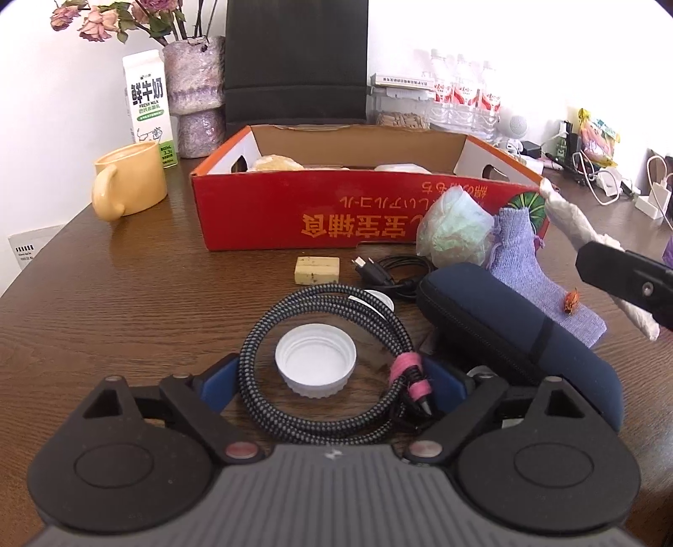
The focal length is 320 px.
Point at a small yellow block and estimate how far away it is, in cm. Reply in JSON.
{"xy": [316, 269], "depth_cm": 22.0}
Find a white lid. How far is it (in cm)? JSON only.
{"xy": [316, 365], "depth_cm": 15.4}
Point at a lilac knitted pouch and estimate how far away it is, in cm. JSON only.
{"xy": [530, 269], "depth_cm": 22.6}
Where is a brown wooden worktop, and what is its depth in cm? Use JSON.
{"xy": [105, 295], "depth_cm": 21.1}
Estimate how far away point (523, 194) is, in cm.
23.2
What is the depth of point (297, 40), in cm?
41.8
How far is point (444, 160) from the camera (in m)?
0.431
